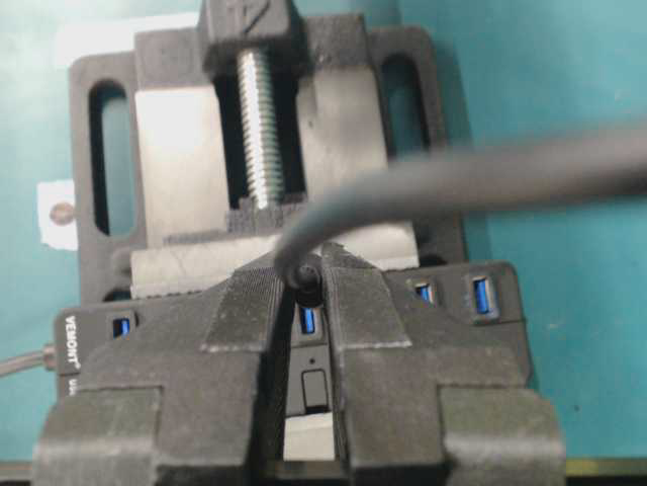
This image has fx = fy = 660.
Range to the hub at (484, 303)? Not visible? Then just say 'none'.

The distance from the camera to the hub at (484, 303) is 23 centimetres.

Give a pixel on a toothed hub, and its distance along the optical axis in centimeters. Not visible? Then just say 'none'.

none

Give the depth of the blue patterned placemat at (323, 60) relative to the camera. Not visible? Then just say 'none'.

none

